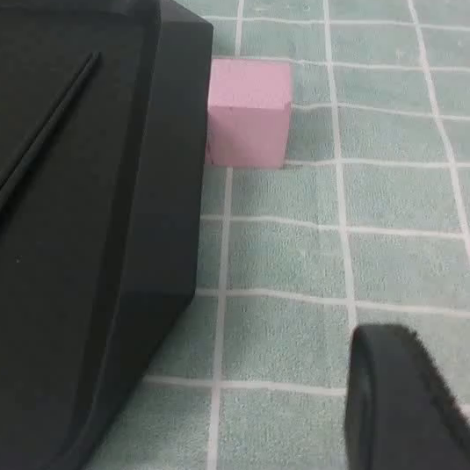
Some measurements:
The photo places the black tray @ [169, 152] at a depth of 30.6 cm.
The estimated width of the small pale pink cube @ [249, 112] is 3.3 cm.
